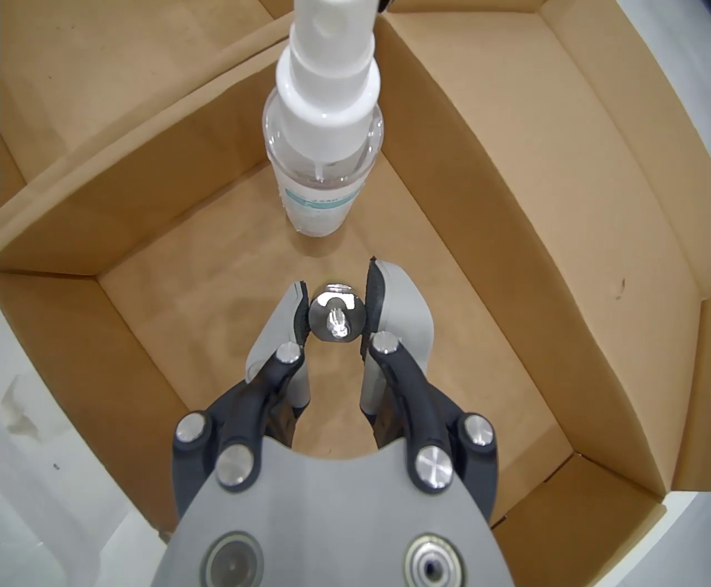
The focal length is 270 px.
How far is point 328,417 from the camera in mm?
178

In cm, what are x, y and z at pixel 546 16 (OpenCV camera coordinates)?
(18.0, -23.3, 19.9)

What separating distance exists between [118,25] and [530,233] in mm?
297

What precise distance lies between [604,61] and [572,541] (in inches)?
14.57

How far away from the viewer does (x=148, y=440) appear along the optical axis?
0.425 feet

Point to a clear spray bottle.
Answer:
(321, 165)

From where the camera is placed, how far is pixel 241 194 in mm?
175

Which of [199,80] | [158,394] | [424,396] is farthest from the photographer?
[158,394]

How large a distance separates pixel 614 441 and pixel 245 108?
28.8cm

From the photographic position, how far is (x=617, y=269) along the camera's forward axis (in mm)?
146

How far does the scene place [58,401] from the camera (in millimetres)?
104

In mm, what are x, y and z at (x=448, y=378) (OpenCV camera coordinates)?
(76, 67, 186)

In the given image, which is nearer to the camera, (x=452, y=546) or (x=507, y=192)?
(x=452, y=546)

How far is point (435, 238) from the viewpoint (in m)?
0.186

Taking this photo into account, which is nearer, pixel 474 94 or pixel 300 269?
pixel 474 94

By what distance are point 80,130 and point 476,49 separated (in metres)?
0.253

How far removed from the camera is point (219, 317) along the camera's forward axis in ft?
0.564

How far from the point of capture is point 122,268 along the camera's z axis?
16.7cm
